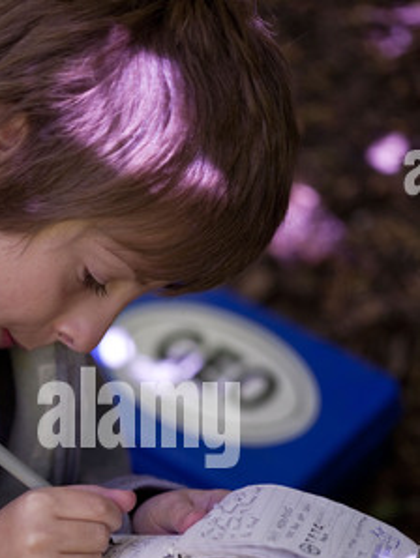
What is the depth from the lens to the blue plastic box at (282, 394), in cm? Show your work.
Edges: (97, 363), (396, 384)
Real size across the line of sight ≈ 19.3 cm
Apparent size = √((396 - 97)² + (384 - 363)²) = 300 px
Focal length ≈ 3010 px
Distance from the camera = focal length · real size / apparent size = 3010 · 19.3 / 300 = 193.6 cm
